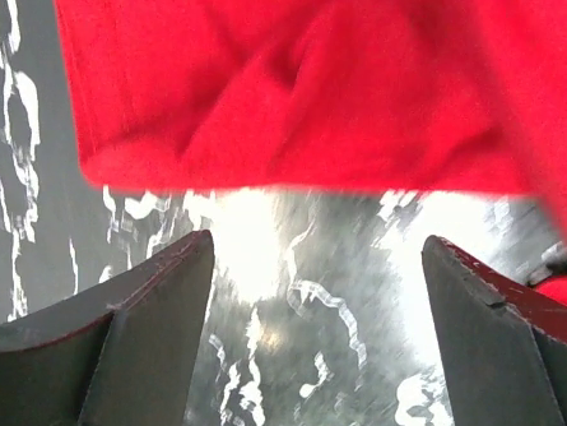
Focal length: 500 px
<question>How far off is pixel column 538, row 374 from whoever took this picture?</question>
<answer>~73 millimeters</answer>
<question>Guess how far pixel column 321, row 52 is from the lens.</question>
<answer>~188 millimeters</answer>
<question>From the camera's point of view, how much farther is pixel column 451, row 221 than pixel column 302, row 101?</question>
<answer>~43 millimeters</answer>
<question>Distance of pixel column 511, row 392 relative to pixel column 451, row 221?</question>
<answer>~161 millimeters</answer>
